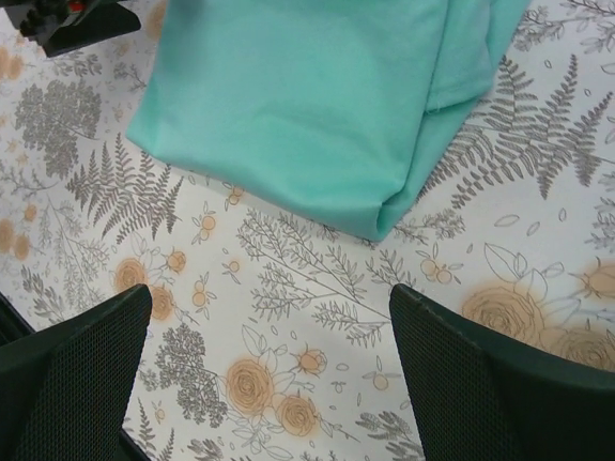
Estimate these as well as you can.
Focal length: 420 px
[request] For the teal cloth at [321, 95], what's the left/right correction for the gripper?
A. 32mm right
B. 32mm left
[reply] A
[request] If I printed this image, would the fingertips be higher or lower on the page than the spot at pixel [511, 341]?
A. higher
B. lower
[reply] A
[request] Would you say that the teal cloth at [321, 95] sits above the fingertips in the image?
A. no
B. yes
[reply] B
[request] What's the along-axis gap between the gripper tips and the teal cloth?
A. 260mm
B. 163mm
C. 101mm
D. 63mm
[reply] B
